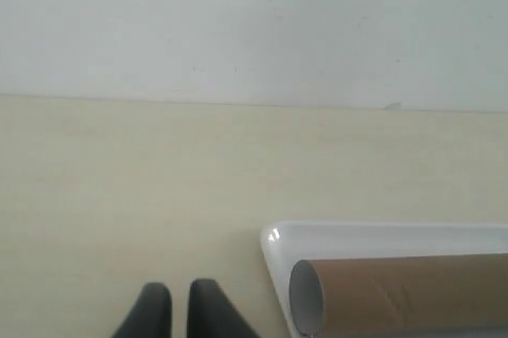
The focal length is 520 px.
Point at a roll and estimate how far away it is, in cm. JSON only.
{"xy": [343, 298], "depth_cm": 32.4}
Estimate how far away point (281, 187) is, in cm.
52.1
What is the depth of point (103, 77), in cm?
66.3
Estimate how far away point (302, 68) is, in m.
0.671
